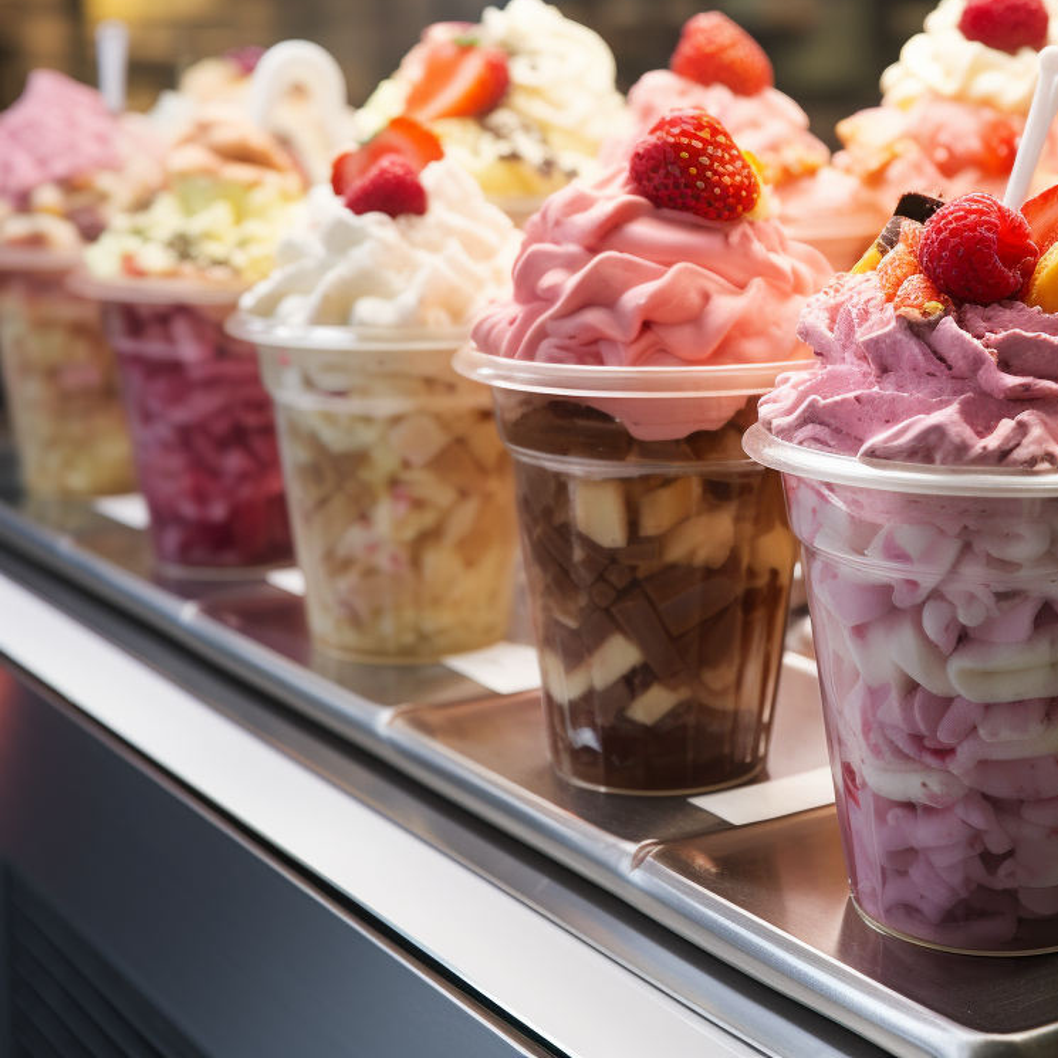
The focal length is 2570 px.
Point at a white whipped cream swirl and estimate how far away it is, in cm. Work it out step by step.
Pixel: (392, 262)
Endpoints: (244, 296), (519, 235)
Size in pixels = sqrt((519 - 244)^2 + (296 - 235)^2) = 282 px
Real size ≈ 8.3 cm
Distance from the camera = focal length * real size / size in pixels = 2570 * 8.3 / 282 = 75.6 cm
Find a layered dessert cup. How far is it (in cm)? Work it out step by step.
Pixel: (994, 558)
Endpoints: (989, 953), (994, 203)
Size in pixels = sqrt((994 - 989)^2 + (953 - 203)^2) = 750 px
Real size ≈ 16.1 cm
Distance from the camera = focal length * real size / size in pixels = 2570 * 16.1 / 750 = 55.2 cm
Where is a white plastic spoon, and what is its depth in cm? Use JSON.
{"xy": [1040, 120], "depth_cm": 58.3}
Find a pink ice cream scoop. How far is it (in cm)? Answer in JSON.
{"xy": [987, 385], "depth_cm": 54.2}
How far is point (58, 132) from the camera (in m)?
1.041
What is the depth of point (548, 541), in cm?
66.2
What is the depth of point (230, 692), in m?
0.783
